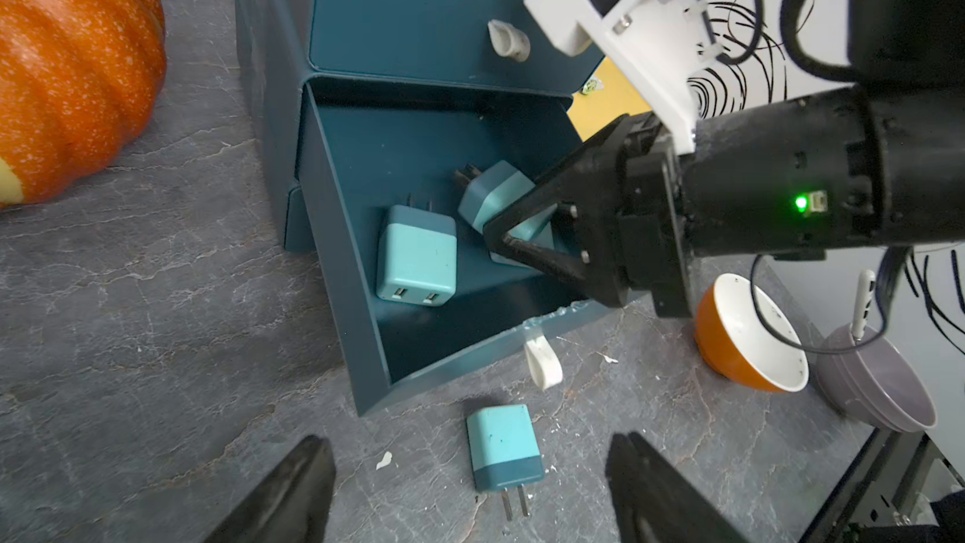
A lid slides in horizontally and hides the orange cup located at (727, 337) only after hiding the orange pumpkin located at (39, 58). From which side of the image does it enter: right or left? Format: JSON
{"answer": "left"}
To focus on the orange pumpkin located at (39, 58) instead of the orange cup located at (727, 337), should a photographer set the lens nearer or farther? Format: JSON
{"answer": "nearer"}
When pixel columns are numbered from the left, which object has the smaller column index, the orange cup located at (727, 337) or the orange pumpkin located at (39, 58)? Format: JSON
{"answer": "the orange pumpkin"}
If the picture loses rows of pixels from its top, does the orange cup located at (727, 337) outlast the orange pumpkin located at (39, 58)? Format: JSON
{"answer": "yes"}
